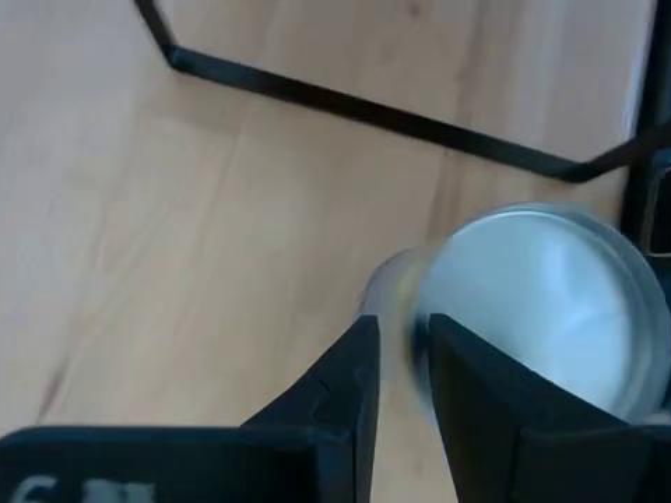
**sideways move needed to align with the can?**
right: 3.6 cm

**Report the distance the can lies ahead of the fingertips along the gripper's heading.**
1.1 cm

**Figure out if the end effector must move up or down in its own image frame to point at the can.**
up

